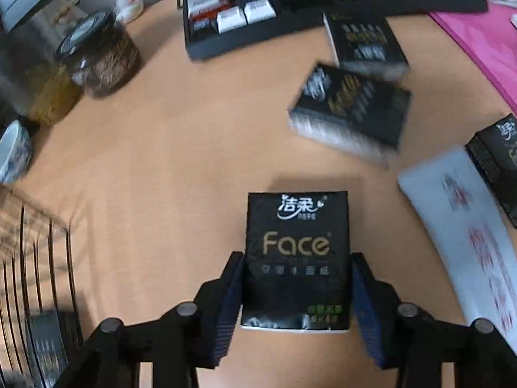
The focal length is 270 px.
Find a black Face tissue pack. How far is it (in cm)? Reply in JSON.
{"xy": [297, 259], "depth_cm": 11.0}
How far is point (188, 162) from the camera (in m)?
0.15
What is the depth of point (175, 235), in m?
0.14
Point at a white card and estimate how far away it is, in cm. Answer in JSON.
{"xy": [475, 250], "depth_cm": 11.7}
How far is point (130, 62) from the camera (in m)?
0.18
